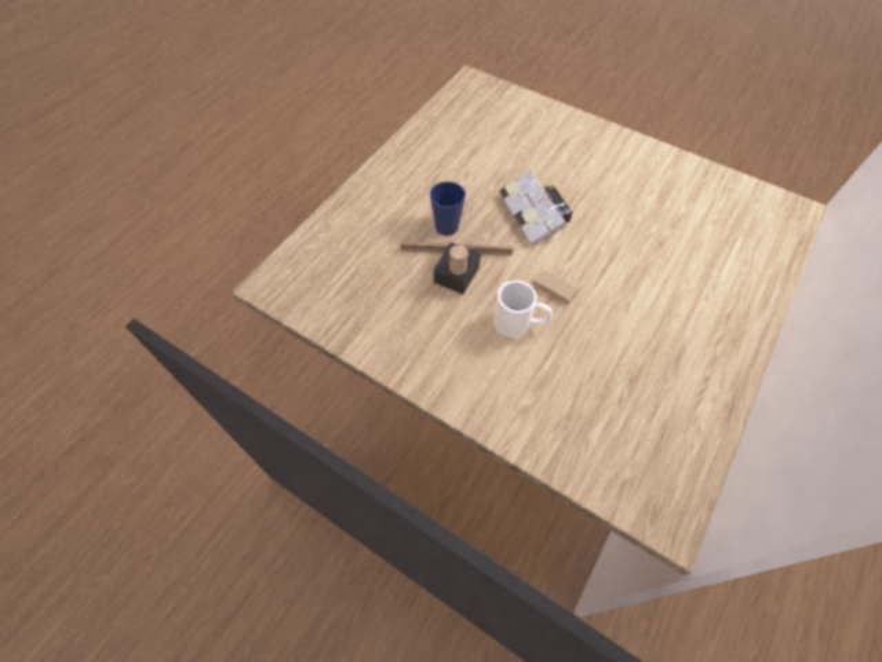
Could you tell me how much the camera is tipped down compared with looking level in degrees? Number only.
59
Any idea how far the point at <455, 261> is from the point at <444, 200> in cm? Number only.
20
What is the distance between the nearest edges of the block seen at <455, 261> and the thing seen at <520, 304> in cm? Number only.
8
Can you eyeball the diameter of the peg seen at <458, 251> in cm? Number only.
3
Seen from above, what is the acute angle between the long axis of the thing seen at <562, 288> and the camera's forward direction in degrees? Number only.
53
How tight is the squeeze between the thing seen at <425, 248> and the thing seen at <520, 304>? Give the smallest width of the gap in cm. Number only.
13
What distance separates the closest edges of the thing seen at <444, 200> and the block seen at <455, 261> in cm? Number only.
5
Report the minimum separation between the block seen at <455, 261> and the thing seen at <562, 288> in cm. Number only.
12
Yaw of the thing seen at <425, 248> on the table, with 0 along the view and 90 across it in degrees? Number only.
88
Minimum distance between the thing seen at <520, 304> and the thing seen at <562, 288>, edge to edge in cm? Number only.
7
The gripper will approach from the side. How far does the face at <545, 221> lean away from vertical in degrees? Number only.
63
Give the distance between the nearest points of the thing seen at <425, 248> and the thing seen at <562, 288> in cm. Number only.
8
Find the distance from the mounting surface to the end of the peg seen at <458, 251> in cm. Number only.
5
